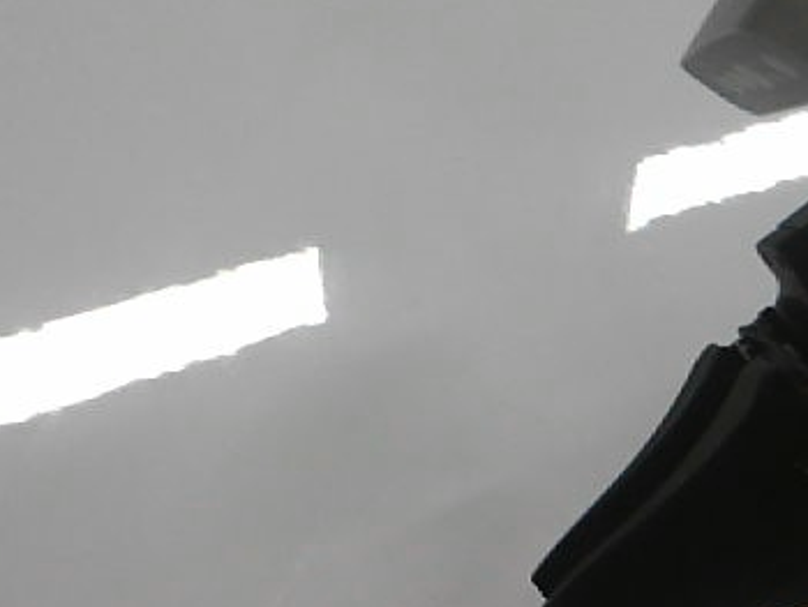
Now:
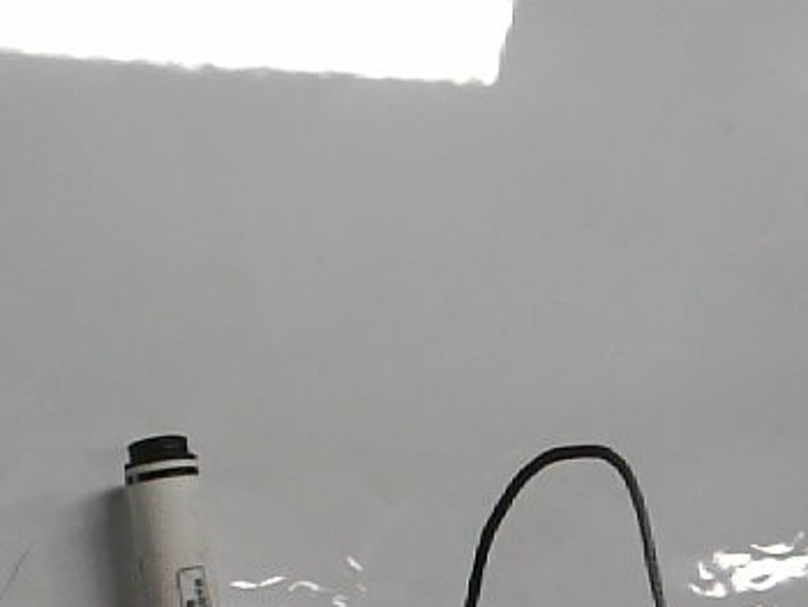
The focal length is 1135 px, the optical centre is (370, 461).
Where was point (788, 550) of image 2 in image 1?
out of view
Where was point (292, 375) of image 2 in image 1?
out of view
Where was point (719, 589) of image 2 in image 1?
out of view
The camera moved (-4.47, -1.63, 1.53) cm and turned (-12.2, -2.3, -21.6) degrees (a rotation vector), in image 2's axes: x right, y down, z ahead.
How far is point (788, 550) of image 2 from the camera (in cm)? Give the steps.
Match in image 1: out of view, so can't triangulate
Depth ~ 32.4 cm
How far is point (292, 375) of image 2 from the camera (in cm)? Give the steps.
Match in image 1: out of view, so can't triangulate
Depth ~ 26.8 cm
